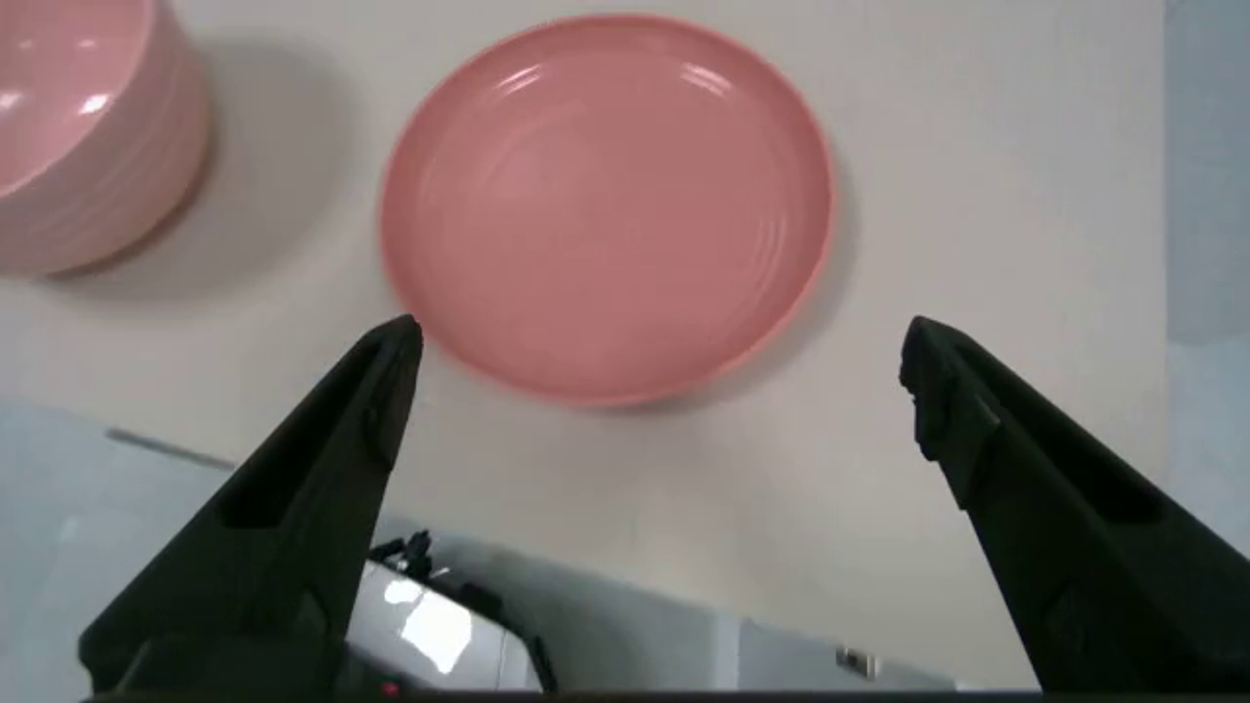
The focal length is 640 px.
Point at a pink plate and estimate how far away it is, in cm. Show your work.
Position in the image: (610, 188)
Endpoints: (381, 209), (833, 209)
Size in pixels = 833 - 381 = 452 px
True size ~ 16.8 cm
Distance = focal length * true size / size in pixels = 640 * 16.8 / 452 = 23.8 cm
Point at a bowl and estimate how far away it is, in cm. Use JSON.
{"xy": [127, 149], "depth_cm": 20.8}
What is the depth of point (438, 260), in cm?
25.1
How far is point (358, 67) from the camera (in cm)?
29.5
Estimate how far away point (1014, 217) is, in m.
0.238
